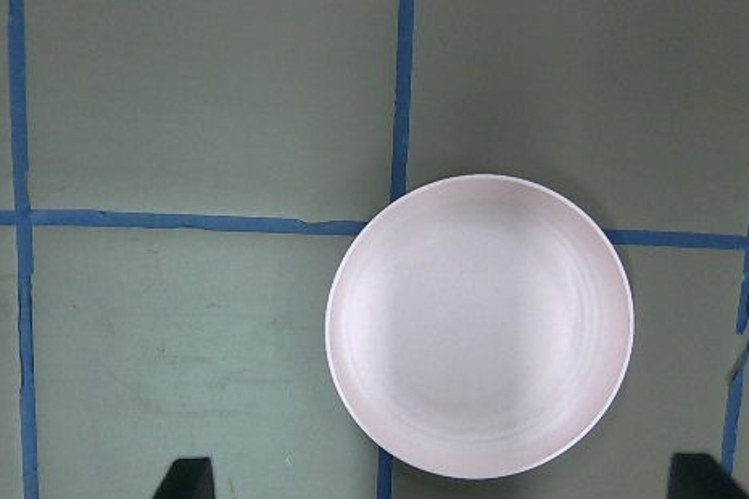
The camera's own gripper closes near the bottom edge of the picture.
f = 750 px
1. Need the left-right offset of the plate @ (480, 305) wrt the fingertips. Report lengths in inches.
Right: 1.7 inches.
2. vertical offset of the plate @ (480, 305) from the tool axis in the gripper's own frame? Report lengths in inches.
Down: 1.6 inches.
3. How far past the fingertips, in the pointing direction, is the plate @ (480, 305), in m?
0.341 metres.
